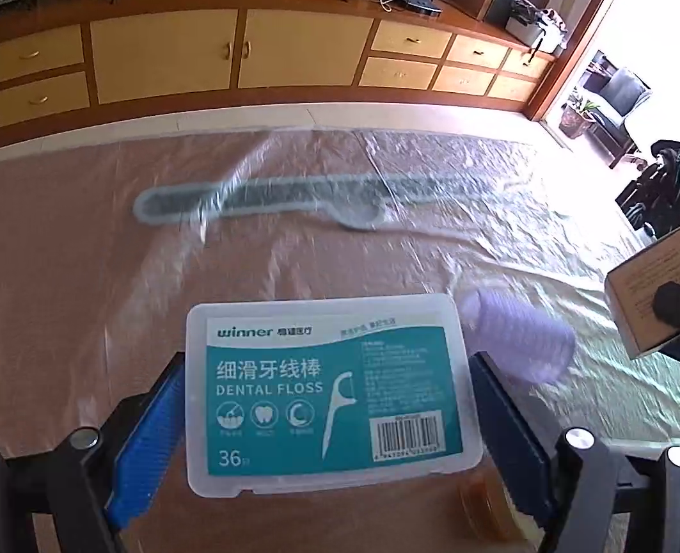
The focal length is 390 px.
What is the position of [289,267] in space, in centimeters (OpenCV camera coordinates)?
(-2.8, -0.5, 21.5)

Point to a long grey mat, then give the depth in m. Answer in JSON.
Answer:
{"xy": [263, 201], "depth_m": 0.236}

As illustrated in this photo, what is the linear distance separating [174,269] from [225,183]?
0.071m

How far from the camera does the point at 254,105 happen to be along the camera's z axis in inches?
61.79

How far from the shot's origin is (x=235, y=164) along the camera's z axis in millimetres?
247

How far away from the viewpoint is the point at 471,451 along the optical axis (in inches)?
3.79

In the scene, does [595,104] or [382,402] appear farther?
[595,104]

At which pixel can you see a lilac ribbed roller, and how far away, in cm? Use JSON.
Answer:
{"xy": [519, 335], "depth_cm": 19.2}

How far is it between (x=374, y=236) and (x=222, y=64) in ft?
4.756

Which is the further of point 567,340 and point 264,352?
point 567,340

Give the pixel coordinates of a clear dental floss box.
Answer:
(327, 392)

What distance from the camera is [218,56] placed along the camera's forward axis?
4.280ft

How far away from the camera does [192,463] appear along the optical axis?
83 millimetres

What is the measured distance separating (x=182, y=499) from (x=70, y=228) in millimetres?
159

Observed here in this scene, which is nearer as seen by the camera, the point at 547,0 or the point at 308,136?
the point at 308,136

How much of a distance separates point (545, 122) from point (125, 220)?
9.370ft

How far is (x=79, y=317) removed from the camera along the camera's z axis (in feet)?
0.535

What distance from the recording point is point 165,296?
0.184 m

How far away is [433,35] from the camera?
5.222 feet

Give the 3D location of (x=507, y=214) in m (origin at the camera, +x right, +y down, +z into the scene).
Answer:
(0.138, -0.050, 0.300)
